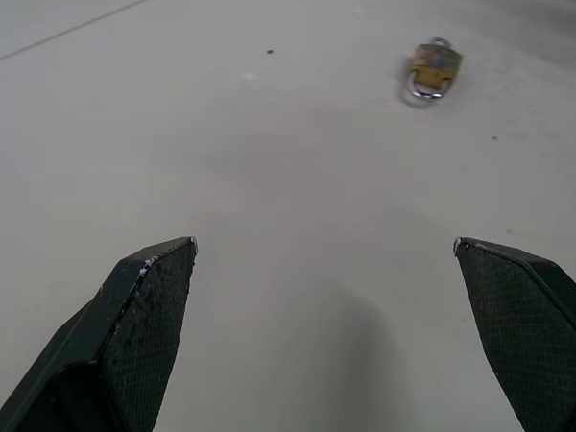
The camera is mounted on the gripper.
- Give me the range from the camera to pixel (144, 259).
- It's 7.4 centimeters away.
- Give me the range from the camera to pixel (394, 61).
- It's 20.2 centimeters away.
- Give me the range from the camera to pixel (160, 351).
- It's 7.5 centimeters away.
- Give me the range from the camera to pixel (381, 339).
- It's 11.6 centimeters away.
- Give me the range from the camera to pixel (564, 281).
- It's 6.8 centimeters away.
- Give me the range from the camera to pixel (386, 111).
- It's 18.5 centimeters away.
